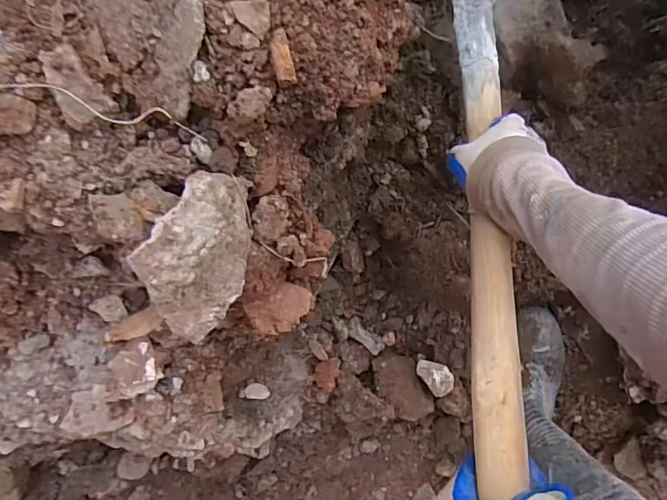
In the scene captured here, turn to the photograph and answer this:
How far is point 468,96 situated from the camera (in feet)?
1.704

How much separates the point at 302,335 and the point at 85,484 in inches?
21.61

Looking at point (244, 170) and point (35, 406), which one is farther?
point (35, 406)

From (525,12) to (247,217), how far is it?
0.433 m

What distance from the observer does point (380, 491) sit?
911 millimetres

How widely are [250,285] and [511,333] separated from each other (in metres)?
0.254

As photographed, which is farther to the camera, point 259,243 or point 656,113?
point 656,113

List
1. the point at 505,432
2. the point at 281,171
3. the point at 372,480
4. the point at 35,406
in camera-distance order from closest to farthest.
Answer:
the point at 505,432 < the point at 281,171 < the point at 35,406 < the point at 372,480

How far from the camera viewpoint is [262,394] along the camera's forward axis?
0.734m

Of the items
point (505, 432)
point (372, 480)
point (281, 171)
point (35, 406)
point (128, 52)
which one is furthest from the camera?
point (372, 480)

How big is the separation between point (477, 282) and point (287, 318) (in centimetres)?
21.3

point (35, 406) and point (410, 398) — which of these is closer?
point (35, 406)

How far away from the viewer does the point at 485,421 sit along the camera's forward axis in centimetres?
35.1

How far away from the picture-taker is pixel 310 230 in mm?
509

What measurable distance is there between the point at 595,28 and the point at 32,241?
0.775 meters

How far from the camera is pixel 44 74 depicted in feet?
1.378

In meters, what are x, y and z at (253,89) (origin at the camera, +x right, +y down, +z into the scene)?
(-0.061, -0.125, 0.404)

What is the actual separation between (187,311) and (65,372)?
32.6cm

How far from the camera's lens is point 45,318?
24.26 inches

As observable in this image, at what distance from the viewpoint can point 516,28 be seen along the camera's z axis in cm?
62.9

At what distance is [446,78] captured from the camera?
0.650 m

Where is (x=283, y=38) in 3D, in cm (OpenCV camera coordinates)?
(-3.8, -16.2, 39.5)

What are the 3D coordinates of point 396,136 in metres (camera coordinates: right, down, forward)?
(0.085, -0.150, 0.673)
